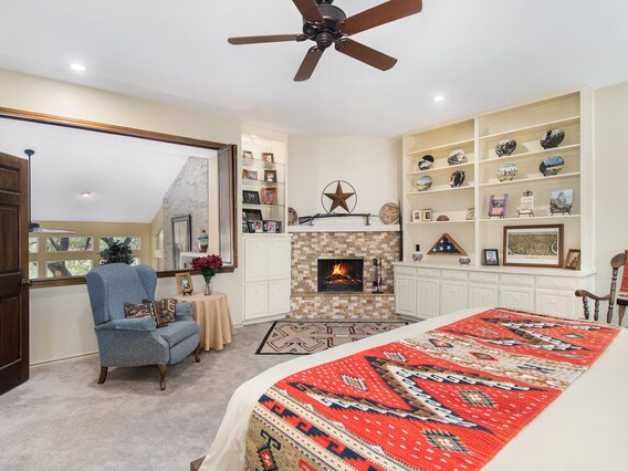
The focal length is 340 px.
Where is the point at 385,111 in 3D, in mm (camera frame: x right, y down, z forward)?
(905, -1584, 4390)

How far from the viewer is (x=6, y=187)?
9.38 ft

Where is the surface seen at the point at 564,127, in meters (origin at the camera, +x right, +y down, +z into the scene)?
(2.91, -1.25, 4.05)

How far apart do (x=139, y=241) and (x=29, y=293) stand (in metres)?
1.19

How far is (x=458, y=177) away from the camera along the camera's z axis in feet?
15.8

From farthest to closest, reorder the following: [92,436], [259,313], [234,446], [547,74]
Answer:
[259,313] → [547,74] → [92,436] → [234,446]

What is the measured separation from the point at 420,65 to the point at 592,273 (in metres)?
2.86

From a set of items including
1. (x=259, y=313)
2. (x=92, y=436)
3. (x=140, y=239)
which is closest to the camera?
(x=92, y=436)

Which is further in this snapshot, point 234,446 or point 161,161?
point 161,161

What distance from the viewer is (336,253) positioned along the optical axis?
5.45 m

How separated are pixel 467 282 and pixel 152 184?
4176 mm

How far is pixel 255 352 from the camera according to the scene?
3668 millimetres

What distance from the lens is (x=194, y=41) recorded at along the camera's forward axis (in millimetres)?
2768

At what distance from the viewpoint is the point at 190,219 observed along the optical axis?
455 cm

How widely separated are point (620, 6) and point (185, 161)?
14.3ft

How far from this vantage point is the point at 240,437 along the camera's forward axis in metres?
1.17

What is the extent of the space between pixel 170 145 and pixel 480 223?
4145 millimetres

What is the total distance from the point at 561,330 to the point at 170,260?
394 centimetres

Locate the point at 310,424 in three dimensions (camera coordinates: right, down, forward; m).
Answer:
(-0.01, 0.55, 1.00)

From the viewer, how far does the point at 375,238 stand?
17.9 feet

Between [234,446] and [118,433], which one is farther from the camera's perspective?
[118,433]

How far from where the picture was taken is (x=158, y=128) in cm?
402

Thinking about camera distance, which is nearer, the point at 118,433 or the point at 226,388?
the point at 118,433
